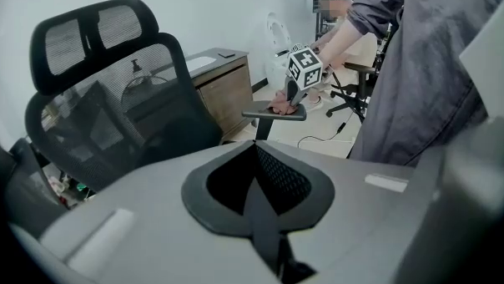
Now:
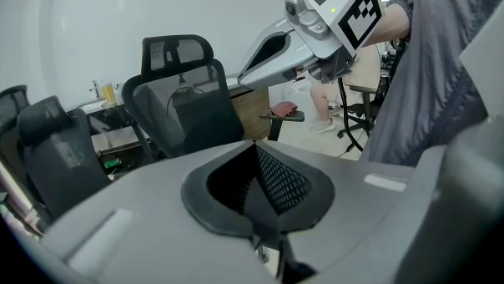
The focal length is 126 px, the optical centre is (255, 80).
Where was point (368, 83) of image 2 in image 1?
[363, 61]
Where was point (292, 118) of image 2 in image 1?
[292, 116]
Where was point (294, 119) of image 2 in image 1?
[295, 117]
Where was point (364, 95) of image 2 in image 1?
[360, 75]
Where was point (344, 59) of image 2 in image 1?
moved
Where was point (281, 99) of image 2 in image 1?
[263, 76]
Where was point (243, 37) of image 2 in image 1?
[214, 3]
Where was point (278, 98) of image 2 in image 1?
[259, 74]
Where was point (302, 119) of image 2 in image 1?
[303, 118]
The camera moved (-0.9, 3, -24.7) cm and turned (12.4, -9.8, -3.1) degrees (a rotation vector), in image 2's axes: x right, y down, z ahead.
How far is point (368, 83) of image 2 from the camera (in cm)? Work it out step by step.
Match in image 1: (363, 61)
Lens distortion: too large to triangulate
Depth by eye ≈ 87.5 cm
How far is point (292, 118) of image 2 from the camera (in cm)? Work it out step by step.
Match in image 1: (292, 116)
Lens distortion: small
Corrected for the turn = (292, 116) rotated by (-12.4, 9.8, 3.1) degrees = (319, 155)
Shift in y = 155 − 118 = 37 px
Pixels from centre = 155 − 80 = 75 px
Depth = (focal length × move down − pixels from centre × move ahead) / shift = (126 × 3 − 75 × (-24.7)) / 37 = (378 − (-1852.5)) / 37 = 2230.5 / 37 = 60.3 cm
